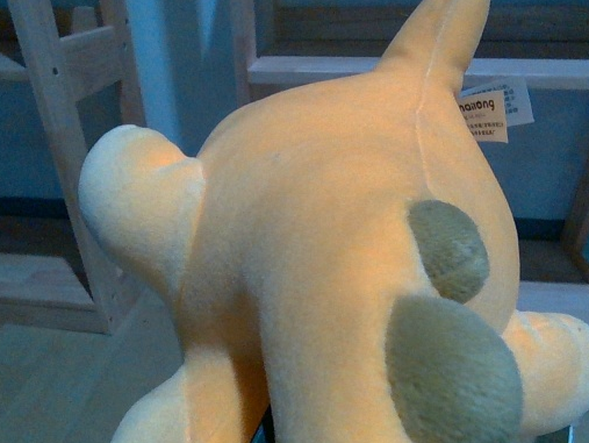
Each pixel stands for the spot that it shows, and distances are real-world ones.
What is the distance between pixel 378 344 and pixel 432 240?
0.018 meters

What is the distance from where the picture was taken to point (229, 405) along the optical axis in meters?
0.106

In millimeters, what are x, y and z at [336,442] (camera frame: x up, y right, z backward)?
(-28, 5, -57)

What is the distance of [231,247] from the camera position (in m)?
0.103

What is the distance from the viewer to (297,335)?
66mm

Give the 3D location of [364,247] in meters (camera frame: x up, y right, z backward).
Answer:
(-0.004, 0.010, -0.068)

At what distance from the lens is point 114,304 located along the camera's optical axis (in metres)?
0.899

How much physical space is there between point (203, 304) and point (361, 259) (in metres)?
0.058

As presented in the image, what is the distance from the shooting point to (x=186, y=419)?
0.350 ft

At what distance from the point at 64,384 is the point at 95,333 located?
0.124 m

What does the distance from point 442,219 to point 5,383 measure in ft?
3.097

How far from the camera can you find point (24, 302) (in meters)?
0.934

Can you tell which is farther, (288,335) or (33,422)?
(33,422)

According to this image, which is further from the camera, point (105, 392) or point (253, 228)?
point (105, 392)

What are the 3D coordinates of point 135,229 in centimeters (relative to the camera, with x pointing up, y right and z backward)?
(-0.2, -4.4, -12.7)

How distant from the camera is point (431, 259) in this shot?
6.6cm

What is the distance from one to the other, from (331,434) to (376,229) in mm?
30

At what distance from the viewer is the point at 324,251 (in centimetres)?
7.1

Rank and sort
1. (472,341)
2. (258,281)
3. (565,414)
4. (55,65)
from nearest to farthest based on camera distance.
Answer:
(472,341) < (258,281) < (565,414) < (55,65)

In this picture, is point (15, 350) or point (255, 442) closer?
point (255, 442)

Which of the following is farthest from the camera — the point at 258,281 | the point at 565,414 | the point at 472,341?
the point at 565,414

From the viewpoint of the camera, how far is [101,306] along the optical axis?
86.9 centimetres
